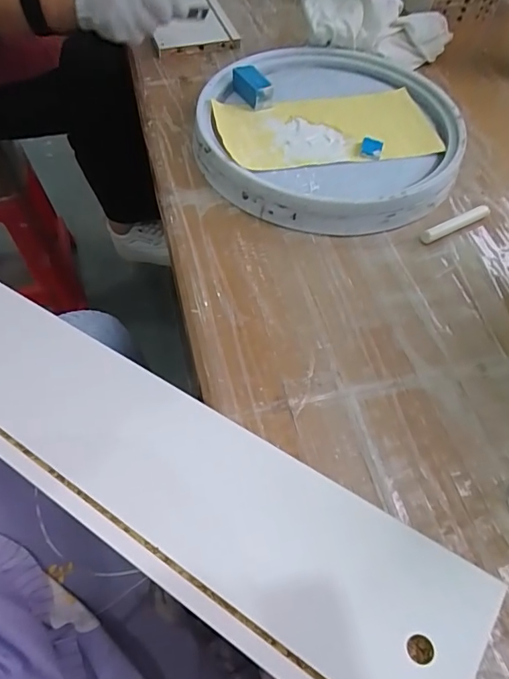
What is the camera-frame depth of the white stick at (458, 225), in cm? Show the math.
Edge pixels: (420, 240), (489, 208)
Physical size across the line of sight ≈ 7.8 cm
Size in the image = √((489 - 420)² + (240 - 208)²) = 76 px
Focal length ≈ 470 px
Depth = focal length · physical size / size in the image = 470 · 7.8 / 76 = 48.2 cm
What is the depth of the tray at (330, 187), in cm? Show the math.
Edge pixels: (193, 139), (467, 139)
Physical size across the line of sight ≈ 32.6 cm
Size in the image = 467 - 193 = 274 px
Depth = focal length · physical size / size in the image = 470 · 32.6 / 274 = 55.9 cm
